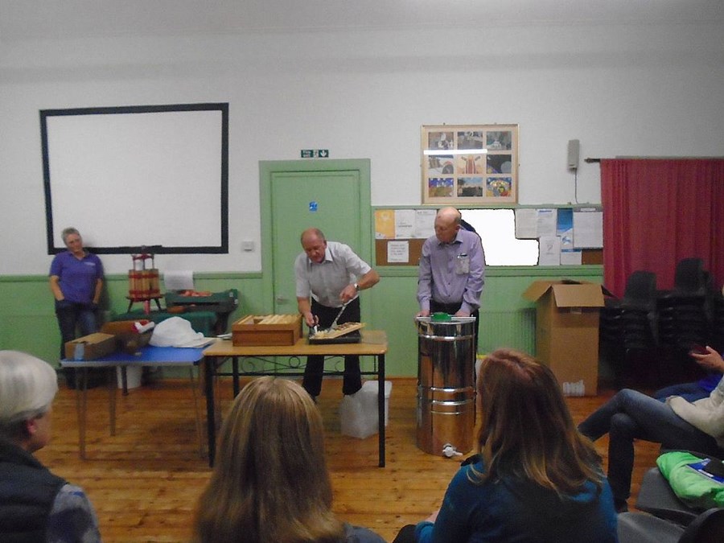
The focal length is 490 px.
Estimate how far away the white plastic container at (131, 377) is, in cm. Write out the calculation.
Endpoints: (116, 372), (142, 372)
Real span ≈ 26.4 cm
Span in the image = 142 - 116 = 26 px
Distance from the camera = focal length * real span / span in the image = 490 * 26.4 / 26 = 497.5 cm
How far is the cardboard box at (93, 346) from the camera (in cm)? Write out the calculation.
Endpoints: (64, 354), (116, 340)
Real span ≈ 34.3 cm
Span in the image = sqrt((116 - 64)^2 + (354 - 340)^2) = 54 px
Distance from the camera = focal length * real span / span in the image = 490 * 34.3 / 54 = 311.2 cm
